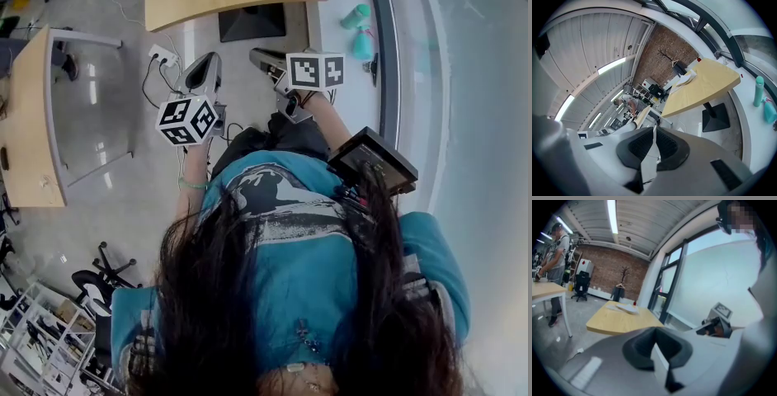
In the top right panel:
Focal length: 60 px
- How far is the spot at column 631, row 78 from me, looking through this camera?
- about 147.2 inches
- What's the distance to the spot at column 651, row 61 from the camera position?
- about 101.0 inches
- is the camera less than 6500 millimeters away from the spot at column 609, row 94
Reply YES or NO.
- YES
